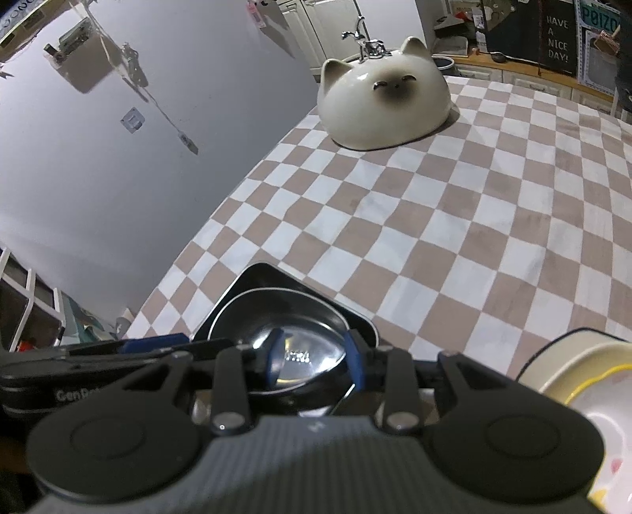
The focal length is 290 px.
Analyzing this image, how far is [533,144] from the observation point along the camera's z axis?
260 millimetres

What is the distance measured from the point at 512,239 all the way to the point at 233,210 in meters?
0.332

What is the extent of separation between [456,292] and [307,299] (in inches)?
4.74

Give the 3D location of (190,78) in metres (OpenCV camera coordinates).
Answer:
(-0.364, -0.545, 0.663)

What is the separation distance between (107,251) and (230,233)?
0.563 meters

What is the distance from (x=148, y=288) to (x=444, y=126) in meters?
0.875

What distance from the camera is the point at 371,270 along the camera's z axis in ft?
0.848

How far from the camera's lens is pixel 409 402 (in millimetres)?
64

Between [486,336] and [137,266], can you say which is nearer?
[486,336]

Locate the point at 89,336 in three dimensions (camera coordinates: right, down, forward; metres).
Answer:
(-0.537, 0.162, 0.528)

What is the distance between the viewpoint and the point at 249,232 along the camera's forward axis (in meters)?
0.343

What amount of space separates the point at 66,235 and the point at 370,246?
755mm

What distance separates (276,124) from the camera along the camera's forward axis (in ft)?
3.175

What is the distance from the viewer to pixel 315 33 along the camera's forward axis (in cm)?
183.0

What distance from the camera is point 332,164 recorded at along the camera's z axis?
35.6cm

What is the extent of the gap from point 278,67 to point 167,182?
0.565 meters

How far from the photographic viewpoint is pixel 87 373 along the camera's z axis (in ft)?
0.295

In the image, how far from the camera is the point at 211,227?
1.240 feet

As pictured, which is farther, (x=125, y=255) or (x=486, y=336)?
(x=125, y=255)

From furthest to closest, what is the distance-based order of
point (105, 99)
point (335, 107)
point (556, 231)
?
point (105, 99)
point (335, 107)
point (556, 231)

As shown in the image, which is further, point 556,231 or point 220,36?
point 220,36

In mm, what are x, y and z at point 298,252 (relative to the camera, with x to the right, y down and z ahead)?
(-19, -16, 299)

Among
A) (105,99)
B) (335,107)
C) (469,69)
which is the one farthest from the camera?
(469,69)
